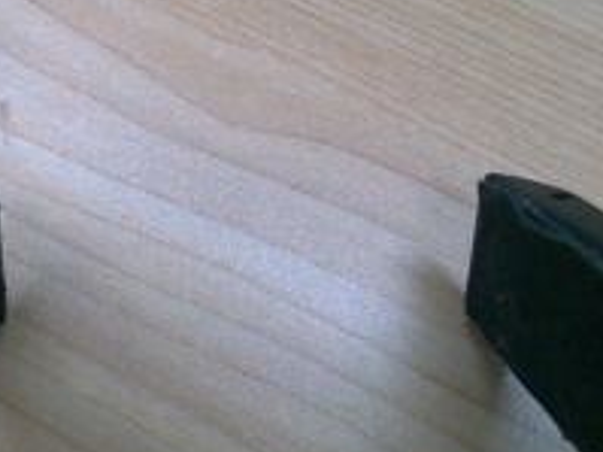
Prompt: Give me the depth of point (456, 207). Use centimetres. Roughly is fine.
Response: 12 cm.

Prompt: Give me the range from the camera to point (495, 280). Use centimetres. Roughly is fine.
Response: 9 cm.

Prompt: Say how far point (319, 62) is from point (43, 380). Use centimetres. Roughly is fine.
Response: 8 cm.

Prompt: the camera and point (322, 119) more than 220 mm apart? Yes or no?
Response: No.

